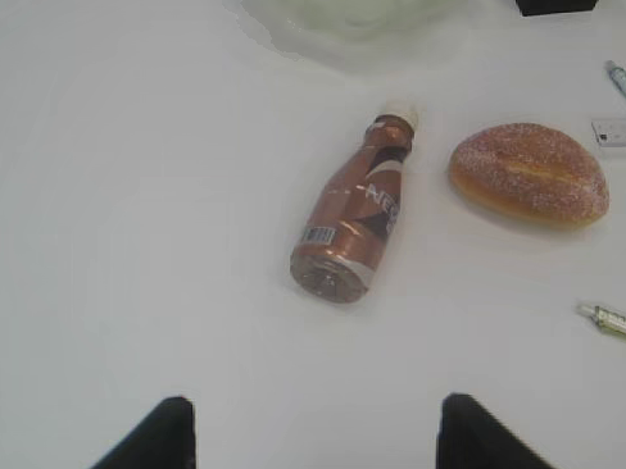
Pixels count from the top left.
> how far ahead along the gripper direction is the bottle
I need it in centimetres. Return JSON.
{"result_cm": 30.2}
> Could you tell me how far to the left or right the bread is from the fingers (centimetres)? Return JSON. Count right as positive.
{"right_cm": 15.3}
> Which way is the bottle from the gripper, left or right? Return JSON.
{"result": "right"}
